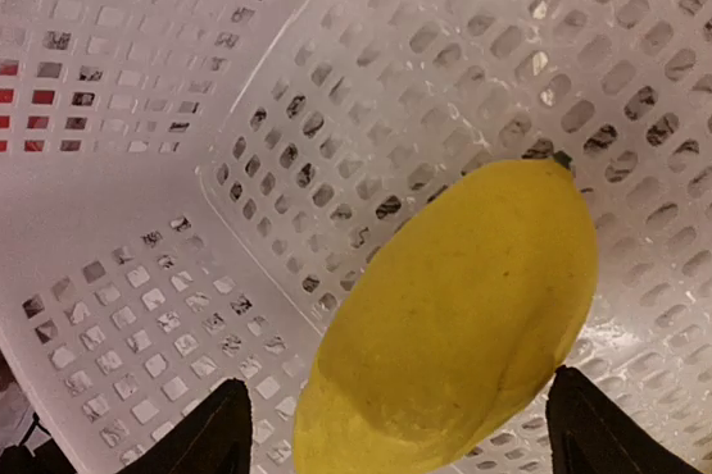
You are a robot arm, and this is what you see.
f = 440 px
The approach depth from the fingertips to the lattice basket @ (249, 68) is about 95 millimeters.
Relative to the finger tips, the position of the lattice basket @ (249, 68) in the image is higher.
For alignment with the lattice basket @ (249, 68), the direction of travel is left.
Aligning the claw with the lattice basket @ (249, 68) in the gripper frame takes 52 millimeters to the left and 57 millimeters up.
